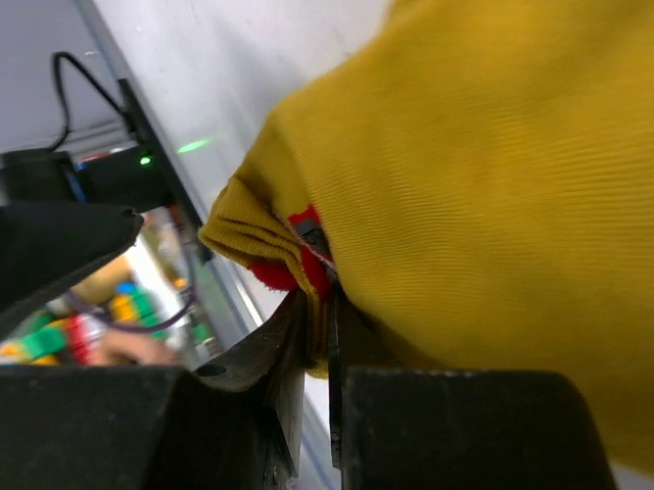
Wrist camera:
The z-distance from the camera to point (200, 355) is 95.3cm.
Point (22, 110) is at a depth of 59.1cm.
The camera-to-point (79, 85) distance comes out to 60.6cm.
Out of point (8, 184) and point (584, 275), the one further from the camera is point (8, 184).
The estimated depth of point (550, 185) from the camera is 5.9cm.
